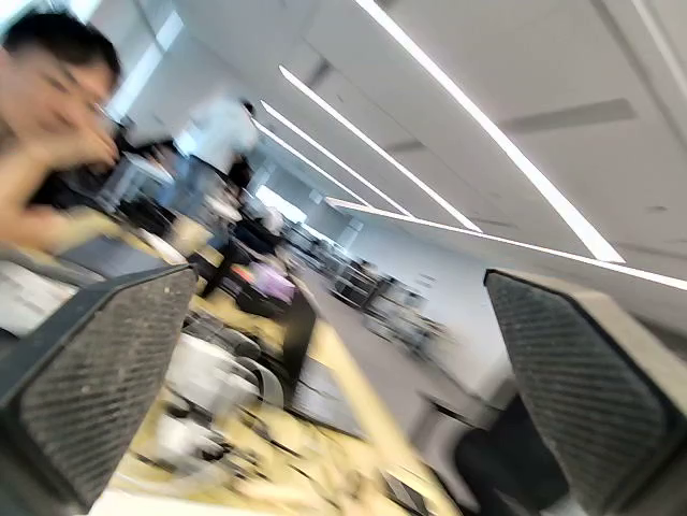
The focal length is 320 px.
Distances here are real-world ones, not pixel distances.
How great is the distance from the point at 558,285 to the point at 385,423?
1071 mm

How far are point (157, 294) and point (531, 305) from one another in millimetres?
80

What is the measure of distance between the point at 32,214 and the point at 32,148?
233mm

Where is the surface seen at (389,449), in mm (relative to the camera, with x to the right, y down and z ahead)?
(128, 488, 865)

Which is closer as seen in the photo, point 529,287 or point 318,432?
point 529,287

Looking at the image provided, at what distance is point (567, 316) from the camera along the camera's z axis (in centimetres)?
6.1

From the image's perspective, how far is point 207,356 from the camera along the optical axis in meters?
0.541

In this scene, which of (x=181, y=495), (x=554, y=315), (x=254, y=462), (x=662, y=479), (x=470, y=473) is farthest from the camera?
(x=470, y=473)

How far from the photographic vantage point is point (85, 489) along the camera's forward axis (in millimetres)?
50

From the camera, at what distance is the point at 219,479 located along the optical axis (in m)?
0.469

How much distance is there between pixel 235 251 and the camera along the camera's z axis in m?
1.047

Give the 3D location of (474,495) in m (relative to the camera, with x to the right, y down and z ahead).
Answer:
(0.507, 0.864, 1.231)

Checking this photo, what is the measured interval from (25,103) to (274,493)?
29.39 inches

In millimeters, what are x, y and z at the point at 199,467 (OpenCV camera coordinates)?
(-192, 272, 442)

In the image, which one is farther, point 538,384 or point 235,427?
point 235,427

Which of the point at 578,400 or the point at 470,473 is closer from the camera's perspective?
the point at 578,400

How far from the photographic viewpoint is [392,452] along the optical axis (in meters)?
0.867

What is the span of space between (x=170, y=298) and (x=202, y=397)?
516 millimetres

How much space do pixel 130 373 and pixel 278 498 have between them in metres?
0.548

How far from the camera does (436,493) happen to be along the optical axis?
2.625ft

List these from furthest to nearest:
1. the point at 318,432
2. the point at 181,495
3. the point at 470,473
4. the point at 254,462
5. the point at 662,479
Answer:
the point at 470,473
the point at 318,432
the point at 254,462
the point at 181,495
the point at 662,479

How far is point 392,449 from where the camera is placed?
874 mm

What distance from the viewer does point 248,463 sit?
496 mm
